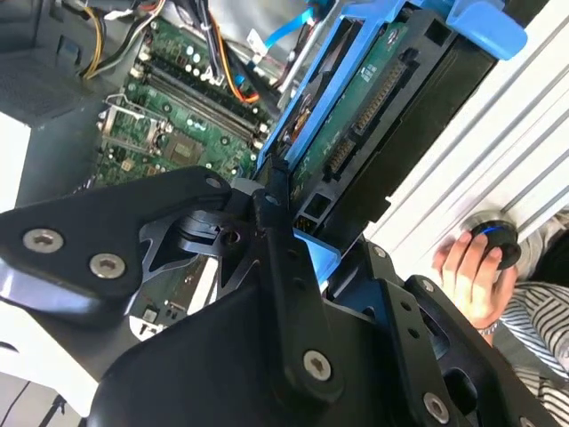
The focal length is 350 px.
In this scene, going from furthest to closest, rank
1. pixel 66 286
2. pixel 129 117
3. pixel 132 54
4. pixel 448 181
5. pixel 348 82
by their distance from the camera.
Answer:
pixel 448 181 → pixel 129 117 → pixel 132 54 → pixel 348 82 → pixel 66 286

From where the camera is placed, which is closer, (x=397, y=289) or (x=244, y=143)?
(x=397, y=289)

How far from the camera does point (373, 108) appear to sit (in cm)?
11.1

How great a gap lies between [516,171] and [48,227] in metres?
0.49

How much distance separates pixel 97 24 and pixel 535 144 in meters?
0.49

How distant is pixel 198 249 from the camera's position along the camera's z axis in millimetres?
110

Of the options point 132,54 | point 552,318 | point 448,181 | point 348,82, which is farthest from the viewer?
point 552,318

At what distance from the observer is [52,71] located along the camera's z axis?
0.36 metres

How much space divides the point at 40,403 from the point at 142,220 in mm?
1628

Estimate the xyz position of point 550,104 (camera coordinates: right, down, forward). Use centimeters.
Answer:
(29.6, -11.8, 38.5)

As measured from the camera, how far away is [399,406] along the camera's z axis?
70mm

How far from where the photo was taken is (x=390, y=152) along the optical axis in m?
0.11

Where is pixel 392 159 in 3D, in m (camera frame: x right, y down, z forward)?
(0.035, -0.016, 0.113)

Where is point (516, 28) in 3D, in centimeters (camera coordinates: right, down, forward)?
(6.0, -4.7, 8.9)

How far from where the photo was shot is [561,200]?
0.44m

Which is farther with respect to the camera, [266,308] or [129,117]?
[129,117]

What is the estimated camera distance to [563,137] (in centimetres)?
40.2

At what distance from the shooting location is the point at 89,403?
0.06 m

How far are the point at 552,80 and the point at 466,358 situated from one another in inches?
16.01

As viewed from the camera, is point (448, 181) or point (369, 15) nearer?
point (369, 15)

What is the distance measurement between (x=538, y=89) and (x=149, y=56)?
41.8cm

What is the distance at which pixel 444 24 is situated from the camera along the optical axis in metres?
0.10

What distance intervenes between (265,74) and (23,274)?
0.31 meters
